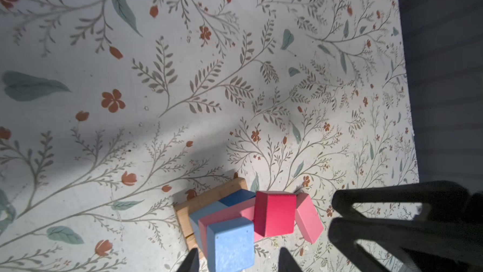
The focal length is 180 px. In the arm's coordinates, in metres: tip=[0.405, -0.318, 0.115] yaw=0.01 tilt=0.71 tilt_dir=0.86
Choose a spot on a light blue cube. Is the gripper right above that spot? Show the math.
Light blue cube: at (231, 251)
Spot straight below the gripper: (217, 242)
Error right in the image ≈ 0.010 m
Error up in the image ≈ -0.007 m
Image right, in the arm's axes = (cos(yaw), sin(yaw)) = (cos(0.01), sin(0.01)) = (1.000, 0.010)
Image up, in the arm's axes = (-sin(yaw), cos(yaw)) = (-0.010, 1.000)
Move = error right × image right + error up × image up = 0.010 × (1.000, 0.010) + (-0.007) × (-0.010, 1.000) = (0.010, -0.007) m
New position = tip + move = (0.405, -0.318) + (0.010, -0.007) = (0.415, -0.325) m
Length of the move = √(0.010² + (-0.007)²) = 0.012 m
Lined up (within 0.02 m)? 0.012 < 0.02, so yes
